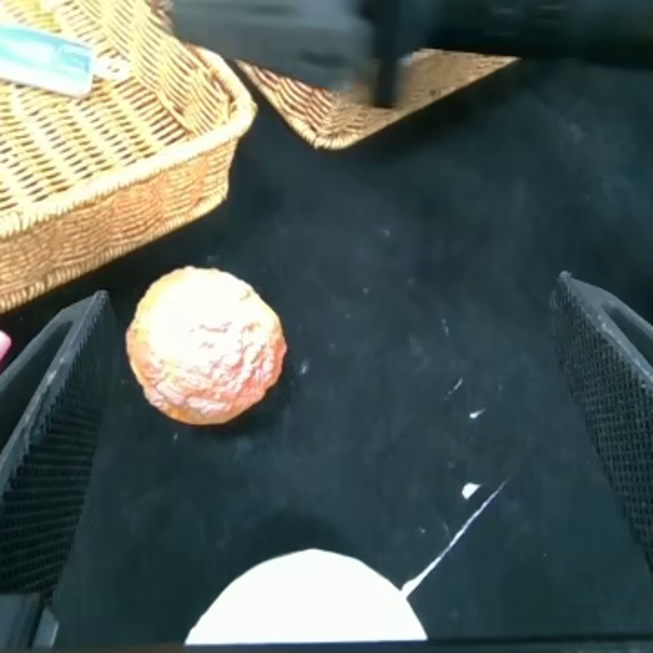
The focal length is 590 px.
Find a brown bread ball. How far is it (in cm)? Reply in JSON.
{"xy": [205, 345], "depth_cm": 25.4}
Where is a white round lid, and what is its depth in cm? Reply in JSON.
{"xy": [307, 608], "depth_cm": 23.0}
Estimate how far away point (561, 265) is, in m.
0.413
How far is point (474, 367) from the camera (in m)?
0.351
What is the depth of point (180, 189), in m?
0.312
